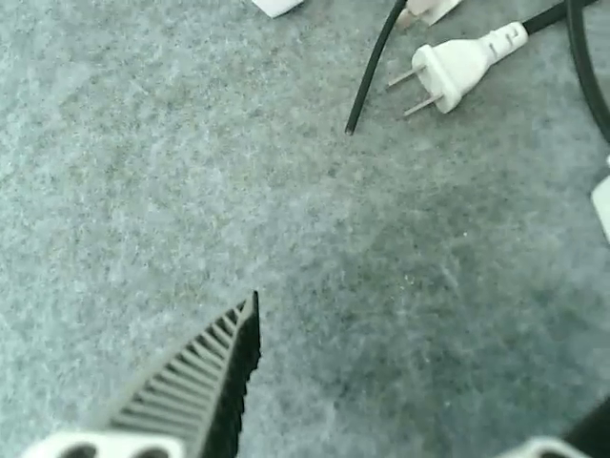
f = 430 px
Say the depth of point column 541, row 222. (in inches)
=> about 5.4 inches
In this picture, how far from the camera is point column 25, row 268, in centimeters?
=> about 16.1 centimeters
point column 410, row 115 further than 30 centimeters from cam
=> no
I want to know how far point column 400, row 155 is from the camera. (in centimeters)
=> about 14.6 centimeters
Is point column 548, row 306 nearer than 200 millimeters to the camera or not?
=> yes
